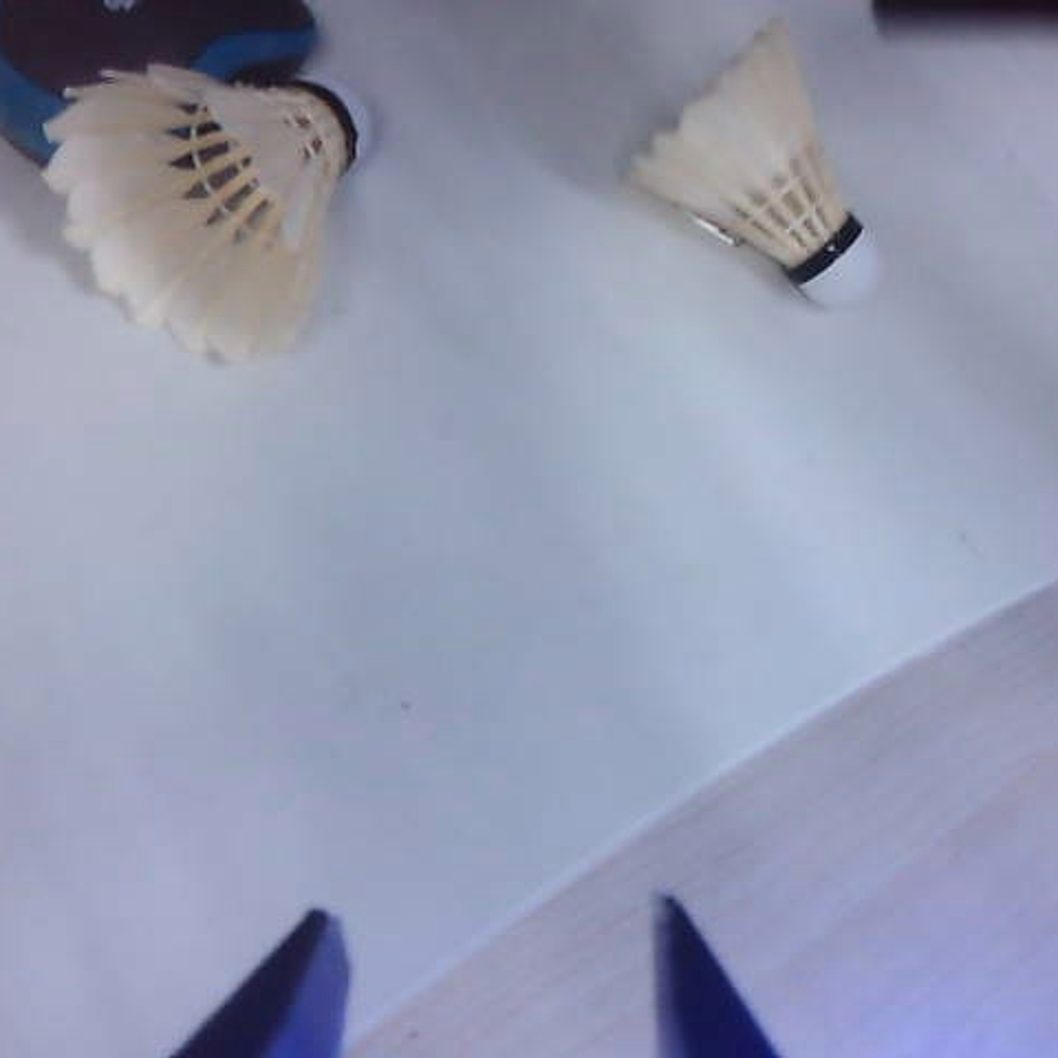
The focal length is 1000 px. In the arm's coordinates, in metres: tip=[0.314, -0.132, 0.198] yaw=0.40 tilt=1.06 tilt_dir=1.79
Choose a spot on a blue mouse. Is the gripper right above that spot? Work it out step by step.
Blue mouse: pixel (115, 34)
Going straight down, the gripper lands at: (340, 1025)
Error right in the image ≈ -0.089 m
Error up in the image ≈ 0.205 m
Image right, in the arm's axes = (cos(yaw), sin(yaw)) = (cos(0.40), sin(0.40)) = (0.921, 0.389)
Image up, in the arm's axes = (-sin(yaw), cos(yaw)) = (-0.389, 0.921)
Move = error right · image right + error up · image up = -0.089 · (0.921, 0.389) + 0.205 · (-0.389, 0.921) = (-0.162, 0.154) m
New position = tip + move = (0.314, -0.132) + (-0.162, 0.154) = (0.152, 0.022) m
Length of the move = √((-0.162)² + 0.154²) = 0.224 m
Lined up (within 0.02 m)? 0.224 ≥ 0.02, so no
